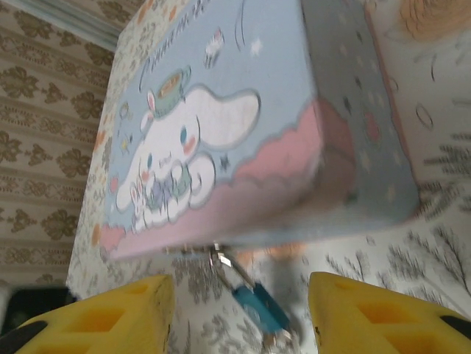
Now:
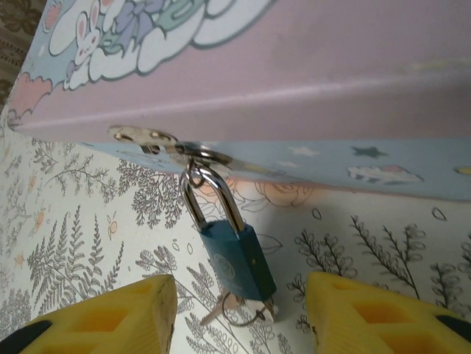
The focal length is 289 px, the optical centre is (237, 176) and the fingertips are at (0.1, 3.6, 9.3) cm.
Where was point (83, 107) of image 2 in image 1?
[147, 241]
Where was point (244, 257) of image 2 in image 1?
[261, 304]
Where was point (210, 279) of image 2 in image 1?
[252, 328]
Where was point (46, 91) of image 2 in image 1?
[122, 235]
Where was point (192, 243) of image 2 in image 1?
[235, 306]
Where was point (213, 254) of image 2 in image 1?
[243, 306]
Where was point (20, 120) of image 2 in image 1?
[109, 255]
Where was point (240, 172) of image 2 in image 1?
[246, 247]
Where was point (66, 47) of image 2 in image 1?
[127, 206]
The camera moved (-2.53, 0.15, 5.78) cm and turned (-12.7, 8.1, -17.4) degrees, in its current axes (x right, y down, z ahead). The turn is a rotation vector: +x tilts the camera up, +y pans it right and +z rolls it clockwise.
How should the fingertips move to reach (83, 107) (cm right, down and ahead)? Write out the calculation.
Same point in image 1: (147, 241)
Lens distortion: small
Without the rotation = (147, 241) rotated by (12.7, -8.1, 17.4) degrees = (95, 141)
Shift in y = 141 - 107 = 34 px
Pixels from centre = 141 - 176 = -35 px
Depth = (focal length * move down - pixels from centre * move ahead) / shift = (289 * 0.15 - (-35) * 5.78) / 34 = (43.35 - (-202.3)) / 34 = 245.65 / 34 = 7.2 cm
Right of the camera = (x - centre x) * depth / focal length = (83 - 237) * 7.2 / 289 = -3.8 cm
Down from the camera = (y - centre y) * depth / focal length = (107 - 176) * 7.2 / 289 = -1.7 cm
Offset = (right, down, depth) - fingertips = (-3.8, -1.7, 7.2) - (0.1, 3.6, 9.3) = (-3.9, -5.3, -2.1) cm
Is that point where the fingertips would close? no
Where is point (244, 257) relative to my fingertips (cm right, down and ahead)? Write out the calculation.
Same point in image 1: (261, 304)
Lens distortion: small
Without the rotation = (261, 304) rotated by (12.7, -8.1, 17.4) degrees = (193, 230)
Shift in x = 193 - 244 = -51 px
Pixels from centre = 193 - 237 = -44 px
Depth = (focal length * move right - pixels from centre * move ahead) / shift = (289 * (-2.53) - (-44) * 5.78) / (-51) = (-731.17 - (-254.32)) / (-51) = -476.85 / (-51) = 9.3 cm
Right of the camera = (x - centre x) * depth / focal length = (244 - 237) * 9.3 / 289 = 0.2 cm
Down from the camera = (y - centre y) * depth / focal length = (257 - 176) * 9.3 / 289 = 2.6 cm
Offset = (right, down, depth) - fingertips = (0.2, 2.6, 9.3) - (0.1, 3.6, 9.3) = (0.1, -1.0, 0.0) cm
Is that point where the fingertips would close? yes
